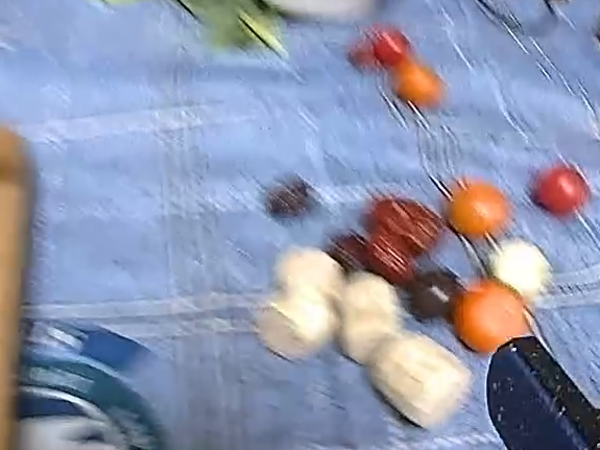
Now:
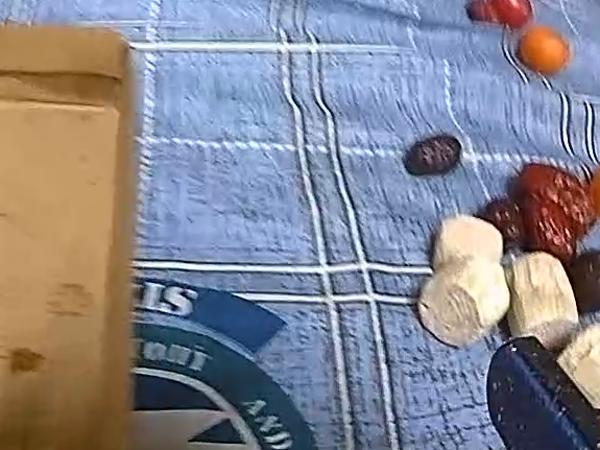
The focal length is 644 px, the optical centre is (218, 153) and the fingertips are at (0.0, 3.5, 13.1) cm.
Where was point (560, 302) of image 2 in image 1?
[380, 318]
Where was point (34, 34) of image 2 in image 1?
out of view
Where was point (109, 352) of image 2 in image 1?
[0, 383]
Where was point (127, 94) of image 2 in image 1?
[28, 178]
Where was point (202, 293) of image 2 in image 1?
[83, 330]
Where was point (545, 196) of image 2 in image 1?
[386, 226]
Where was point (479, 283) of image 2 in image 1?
[300, 308]
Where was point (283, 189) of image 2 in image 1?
[156, 243]
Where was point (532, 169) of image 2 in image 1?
[380, 202]
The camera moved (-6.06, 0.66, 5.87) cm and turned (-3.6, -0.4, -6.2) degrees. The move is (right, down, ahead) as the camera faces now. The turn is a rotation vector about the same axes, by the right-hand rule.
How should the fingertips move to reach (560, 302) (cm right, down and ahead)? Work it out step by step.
In image 1: (380, 318)
Lens distortion: too large to triangulate
Depth by eye ≈ 20.5 cm
Right of the camera ≈ 12.4 cm
Down from the camera ≈ 5.4 cm
Offset = (right, down, depth) - fingertips = (12.4, 5.4, 20.5) - (0.0, 3.5, 13.1) = (12.4, 1.9, 7.4) cm
Between the fingers? no
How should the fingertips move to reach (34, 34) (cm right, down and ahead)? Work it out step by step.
In image 1: out of view, so can't triangulate
Depth by eye ≈ 27.1 cm
Right of the camera ≈ -8.1 cm
Down from the camera ≈ -5.2 cm
Offset = (right, down, depth) - fingertips = (-8.1, -5.2, 27.1) - (0.0, 3.5, 13.1) = (-8.1, -8.7, 14.0) cm
Between the fingers? no
